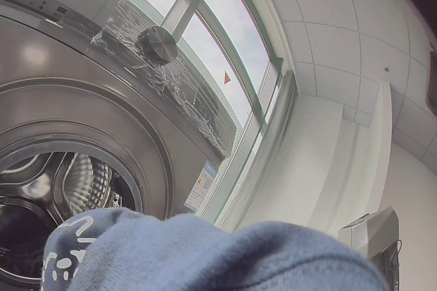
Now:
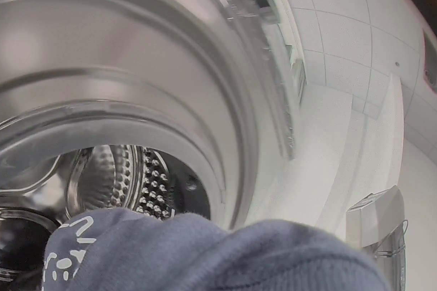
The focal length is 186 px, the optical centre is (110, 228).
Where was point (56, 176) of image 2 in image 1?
[45, 174]
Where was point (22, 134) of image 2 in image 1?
[20, 147]
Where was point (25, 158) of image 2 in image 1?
[21, 155]
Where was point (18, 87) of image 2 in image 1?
[19, 128]
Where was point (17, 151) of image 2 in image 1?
[18, 152]
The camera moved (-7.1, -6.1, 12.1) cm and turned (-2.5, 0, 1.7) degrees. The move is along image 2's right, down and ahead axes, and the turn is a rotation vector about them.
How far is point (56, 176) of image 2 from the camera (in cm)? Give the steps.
In image 1: (45, 174)
Lens distortion: small
Without the rotation = (45, 174) rotated by (2.5, 0, -1.7) degrees = (42, 167)
Parallax in x = 42 - 56 = -14 px
Pixels from centre = 42 - 110 = -68 px
Depth = (focal length × move right - pixels from centre × move ahead) / parallax = (186 × (-7.1) - (-68) × 12.1) / (-14) = (-1320.6 - (-822.8)) / (-14) = -497.8 / (-14) = 35.6 cm
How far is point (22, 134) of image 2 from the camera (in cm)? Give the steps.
In image 1: (20, 147)
Lens distortion: too large to triangulate
Depth by eye ≈ 7.2 cm
